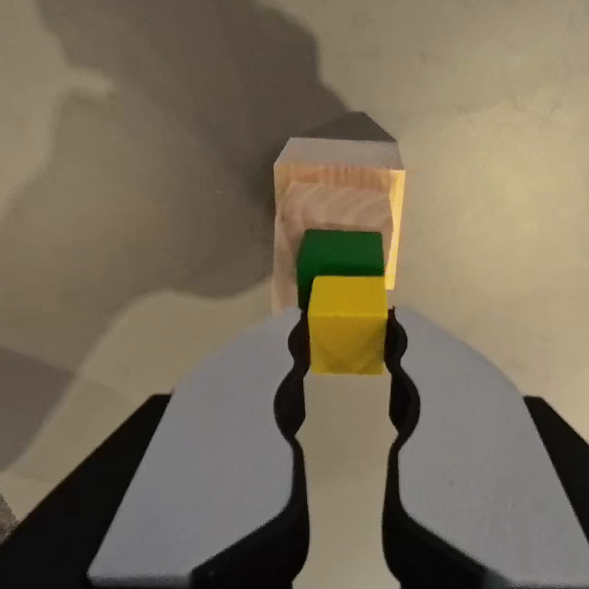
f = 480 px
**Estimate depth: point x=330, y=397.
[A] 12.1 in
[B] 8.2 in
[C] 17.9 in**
[A]

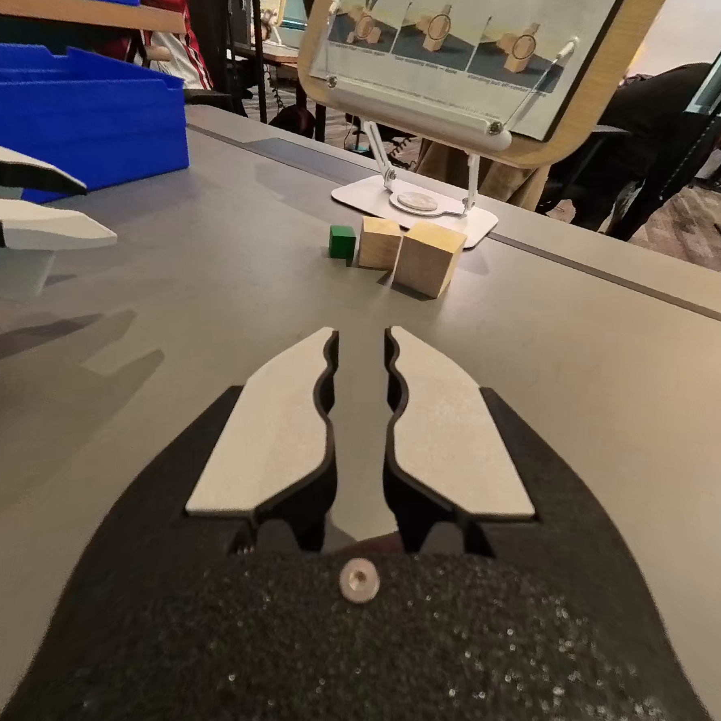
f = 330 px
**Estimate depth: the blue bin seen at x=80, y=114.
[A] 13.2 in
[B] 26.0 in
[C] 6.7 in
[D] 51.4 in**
[A]

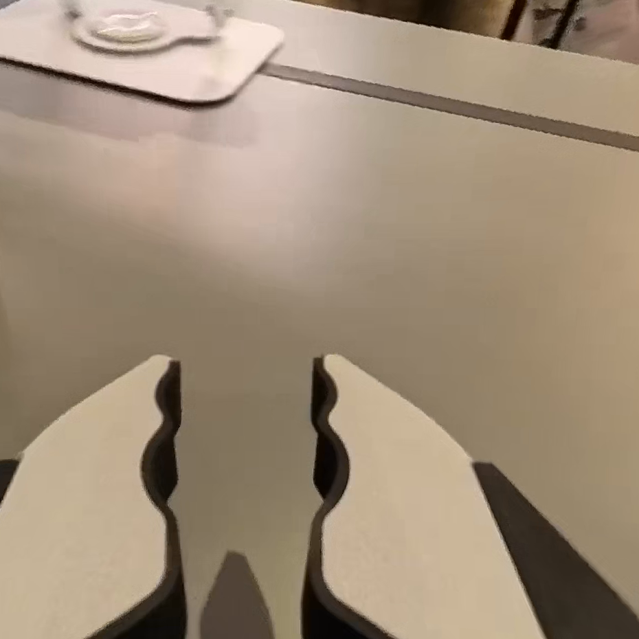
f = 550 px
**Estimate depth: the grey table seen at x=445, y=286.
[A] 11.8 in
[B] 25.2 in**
[A]

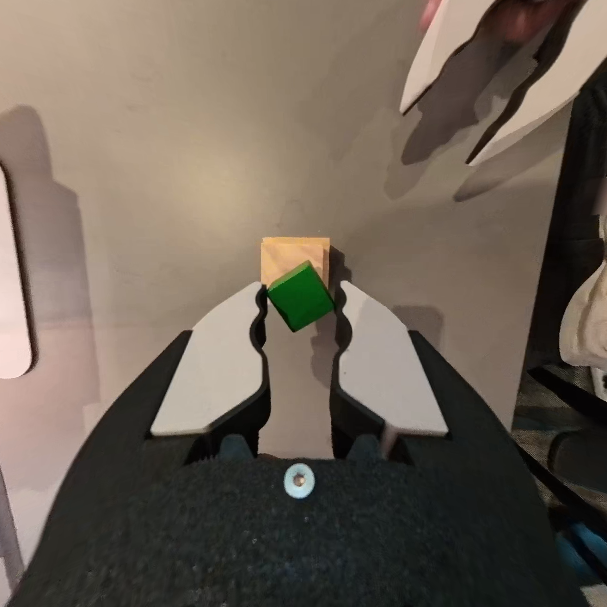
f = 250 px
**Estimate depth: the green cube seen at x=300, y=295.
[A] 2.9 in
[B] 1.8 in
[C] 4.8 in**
[C]

